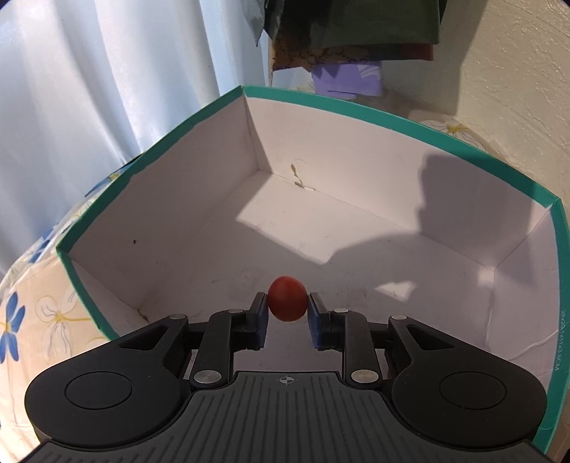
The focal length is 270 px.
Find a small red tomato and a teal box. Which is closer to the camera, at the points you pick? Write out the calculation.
Small red tomato: at (287, 299), depth ~ 12.7 cm
Teal box: at (392, 121), depth ~ 16.7 cm
Depths: 12.7 < 16.7
Answer: small red tomato
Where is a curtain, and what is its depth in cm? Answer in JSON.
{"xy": [89, 89], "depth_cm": 24.8}
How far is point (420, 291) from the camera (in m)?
0.200
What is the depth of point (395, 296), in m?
0.201
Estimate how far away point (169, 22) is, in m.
0.245
